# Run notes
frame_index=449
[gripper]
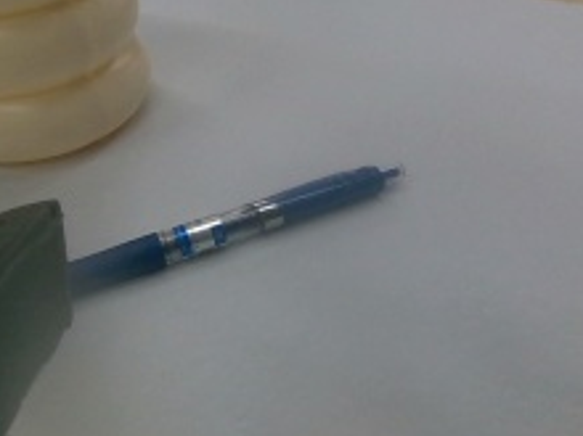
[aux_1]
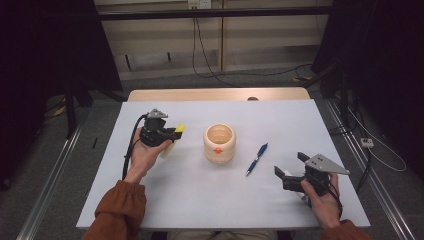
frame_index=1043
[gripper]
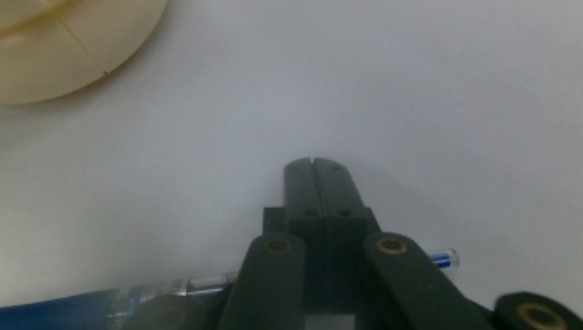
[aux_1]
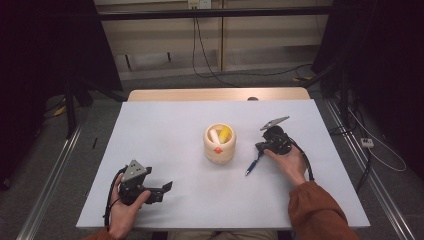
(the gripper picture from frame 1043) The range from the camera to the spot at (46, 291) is 10cm.
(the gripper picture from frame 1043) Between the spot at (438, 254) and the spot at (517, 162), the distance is 4cm.
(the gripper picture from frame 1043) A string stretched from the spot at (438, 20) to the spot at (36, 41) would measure 14cm.
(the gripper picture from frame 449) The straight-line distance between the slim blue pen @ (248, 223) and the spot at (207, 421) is 7cm.
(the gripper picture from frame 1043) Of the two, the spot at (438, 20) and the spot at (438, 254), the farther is the spot at (438, 20).
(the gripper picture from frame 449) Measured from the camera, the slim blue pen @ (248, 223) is 20cm away.
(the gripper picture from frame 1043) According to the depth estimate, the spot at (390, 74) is 13cm from the camera.
